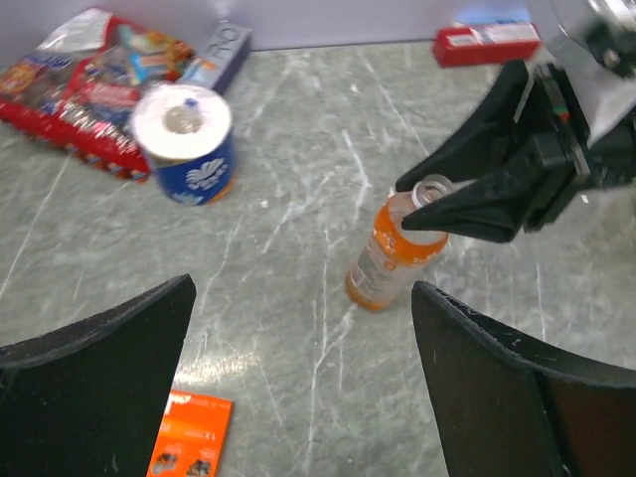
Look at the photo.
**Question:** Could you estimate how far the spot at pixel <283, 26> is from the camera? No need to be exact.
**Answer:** ~24in

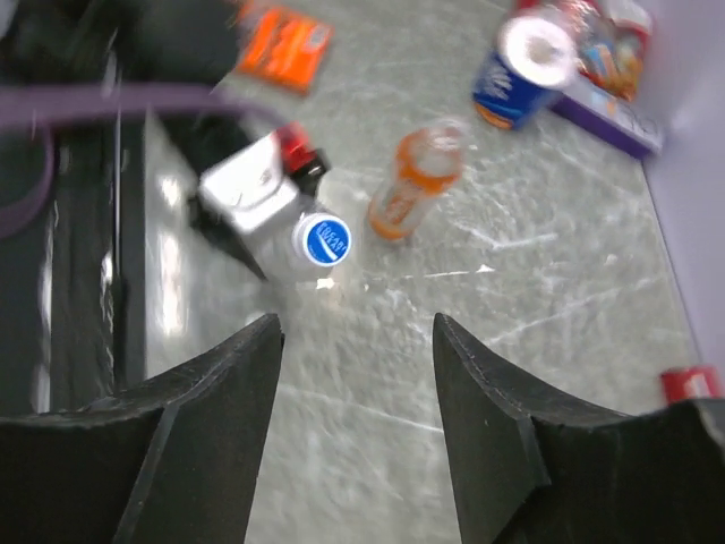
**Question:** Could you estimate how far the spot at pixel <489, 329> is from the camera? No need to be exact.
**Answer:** ~22in

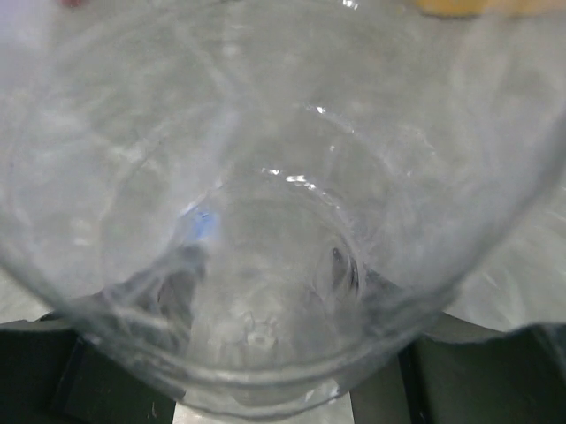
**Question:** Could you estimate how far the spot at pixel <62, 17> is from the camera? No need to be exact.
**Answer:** ~16in

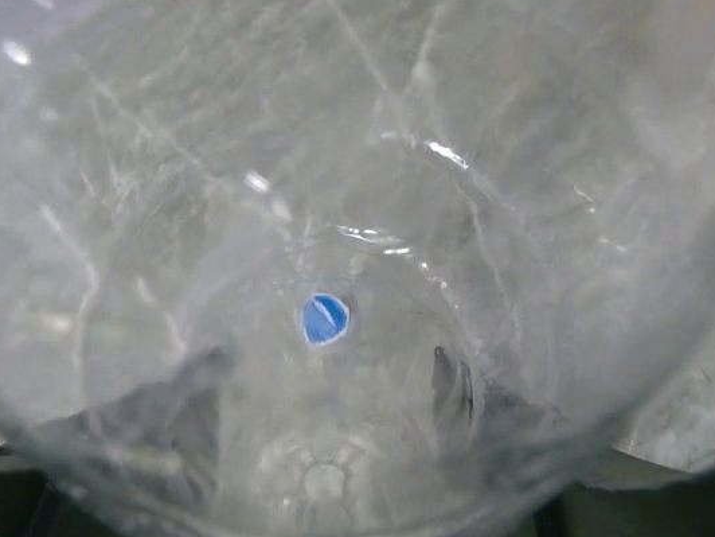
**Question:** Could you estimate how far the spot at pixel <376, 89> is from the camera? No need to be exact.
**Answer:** ~14in

